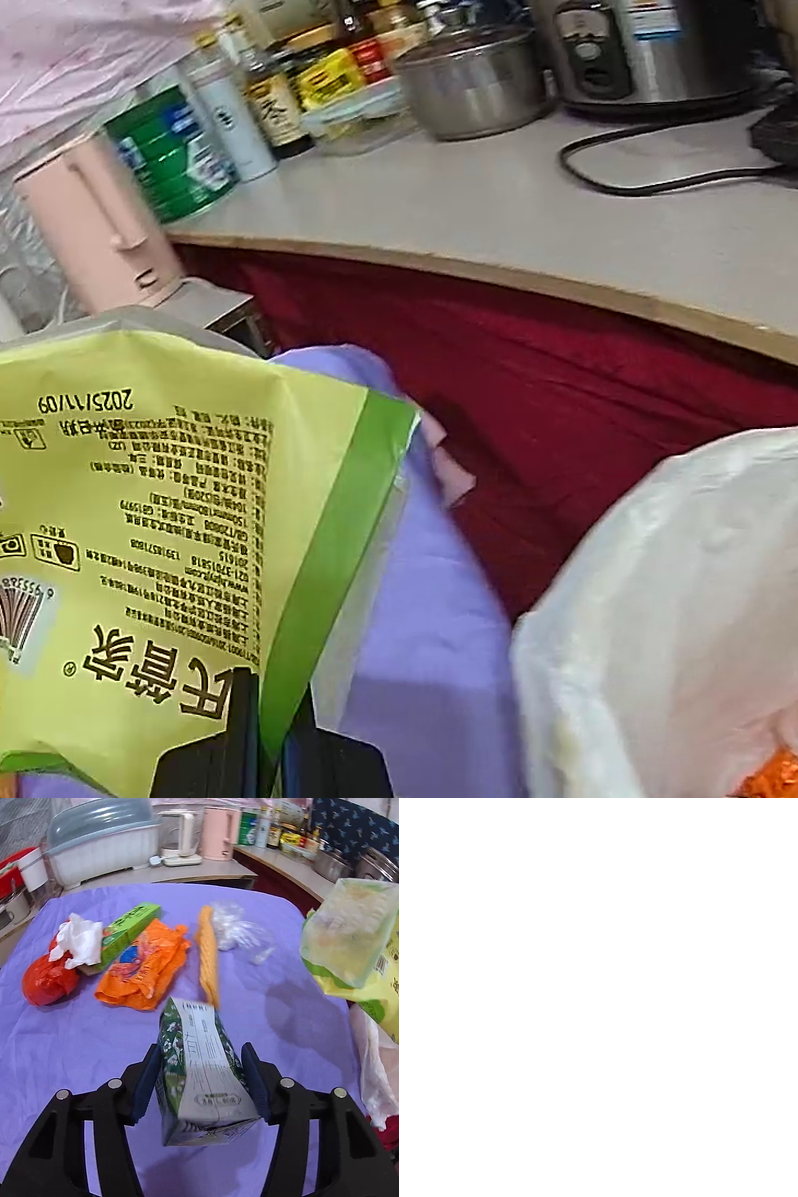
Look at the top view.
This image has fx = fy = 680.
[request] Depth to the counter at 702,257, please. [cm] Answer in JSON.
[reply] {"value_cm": 39.3}
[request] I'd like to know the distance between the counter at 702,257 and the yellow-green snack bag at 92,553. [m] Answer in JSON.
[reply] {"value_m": 0.390}
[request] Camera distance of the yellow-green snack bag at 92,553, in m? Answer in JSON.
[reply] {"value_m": 0.126}
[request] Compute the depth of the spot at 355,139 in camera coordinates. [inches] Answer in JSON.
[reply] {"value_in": 33.4}
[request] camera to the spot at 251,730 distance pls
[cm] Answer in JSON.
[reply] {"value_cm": 9.2}
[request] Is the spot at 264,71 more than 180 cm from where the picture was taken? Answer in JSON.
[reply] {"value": false}
